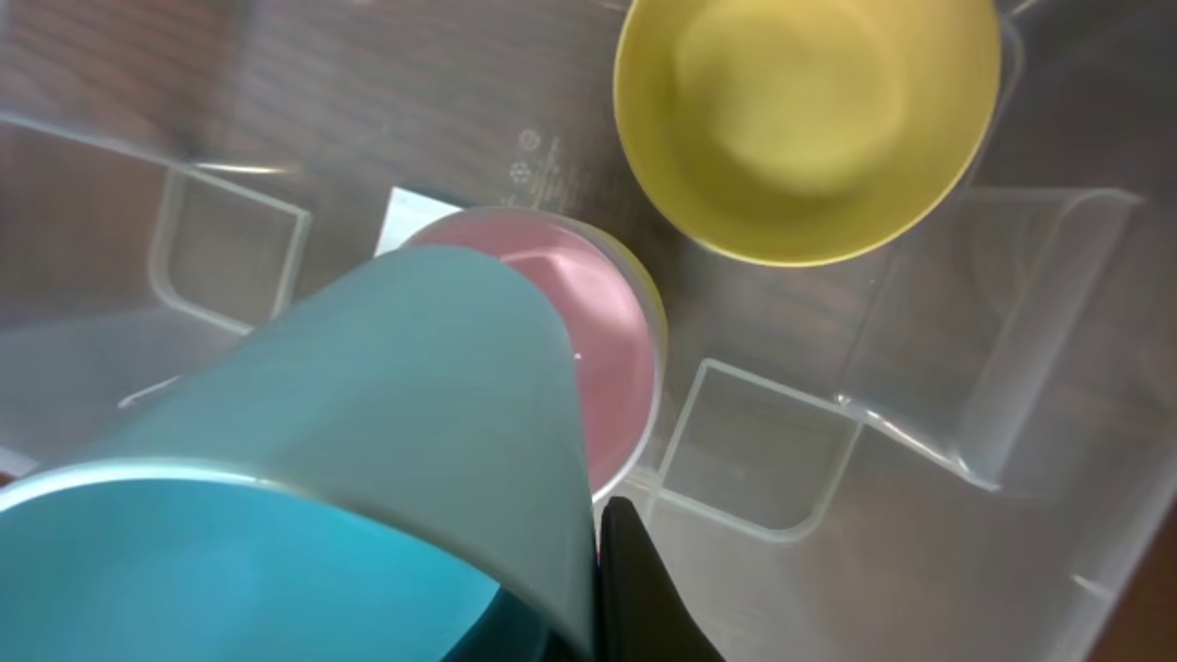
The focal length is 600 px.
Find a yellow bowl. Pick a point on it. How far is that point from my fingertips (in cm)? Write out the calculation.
Where the fingertips would meet: at (581, 547), depth ≈ 9.5 cm
Yellow bowl: at (802, 107), depth ≈ 24.1 cm
Ahead = object depth - fingertip depth = 24.1 - 9.5 = 14.6 cm
Right of the fingertips ≈ 8.9 cm
Down from the fingertips ≈ -12.5 cm
Distance = √(ahead² + right² + down²) = √(14.6² + 8.9² + (-12.5)²) = 21.2 cm
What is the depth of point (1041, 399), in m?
0.26
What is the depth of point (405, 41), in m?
0.28
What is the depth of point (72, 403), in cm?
33.2
